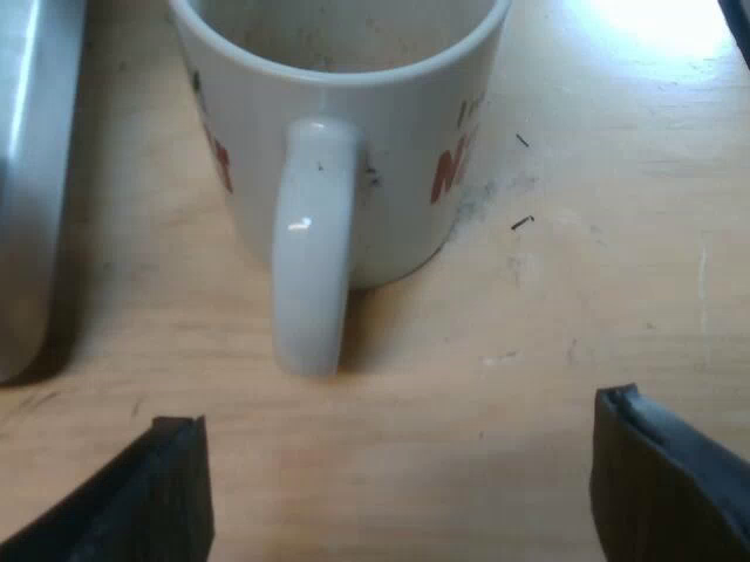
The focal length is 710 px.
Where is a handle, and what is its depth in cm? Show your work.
Position in the image: (324, 146)
Endpoints: (297, 372), (328, 118)
Size in pixels = sqrt((328 - 297)^2 + (372 - 118)^2) = 256 px
Physical size: about 6.1 cm
Distance = focal length * physical size / size in pixels = 710 * 6.1 / 256 = 16.9 cm
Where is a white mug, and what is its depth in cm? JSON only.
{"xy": [340, 105], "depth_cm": 15.4}
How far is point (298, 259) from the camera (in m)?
0.153
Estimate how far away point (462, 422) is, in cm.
21.9
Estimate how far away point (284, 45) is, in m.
0.224
